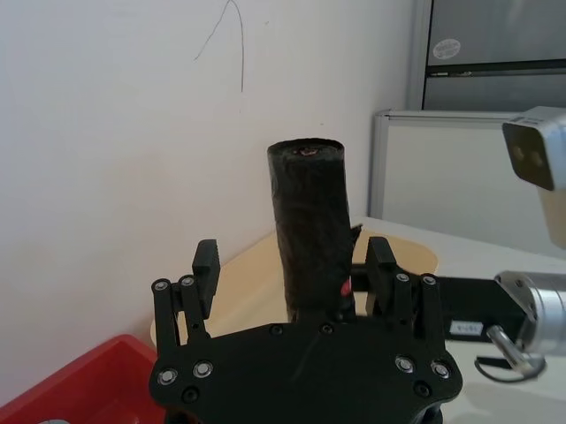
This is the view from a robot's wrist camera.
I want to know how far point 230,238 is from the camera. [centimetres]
~51 centimetres
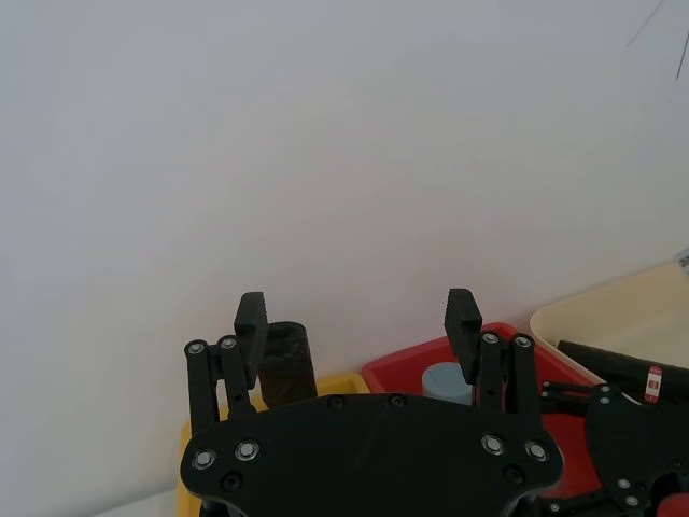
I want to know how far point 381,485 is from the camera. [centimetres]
~10 centimetres
